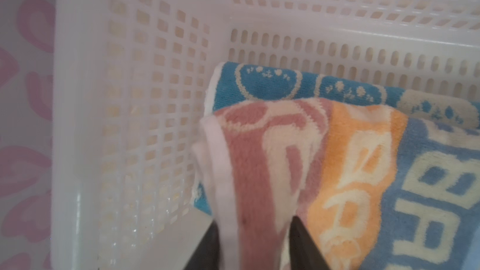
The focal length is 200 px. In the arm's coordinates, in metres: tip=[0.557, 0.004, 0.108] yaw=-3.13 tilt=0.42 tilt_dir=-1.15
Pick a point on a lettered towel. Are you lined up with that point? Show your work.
Lettered towel: pixel (439, 198)
Where the gripper would land: (254, 228)
Offset right in the image ≈ 0.115 m
Offset up in the image ≈ -0.005 m, ignoring height (the point only appears above the landing spot because of the viewpoint)
Image right, in the arm's axes = (cos(yaw), sin(yaw)) = (cos(-3.13), sin(-3.13)) = (-1.000, -0.012)
Image up, in the arm's axes = (-sin(yaw), cos(yaw)) = (0.012, -1.000)
Move = offset right × image right + offset up × image up = 0.115 × (-1.000, -0.012) + (-0.005) × (0.012, -1.000) = (-0.115, 0.004) m
Goal = tip + move = (0.557, 0.004) + (-0.115, 0.004) = (0.442, 0.008) m
Length of the move = √((-0.115)² + 0.004²) = 0.115 m
Lined up (within 0.02 m)? 0.115 ≥ 0.02, so no
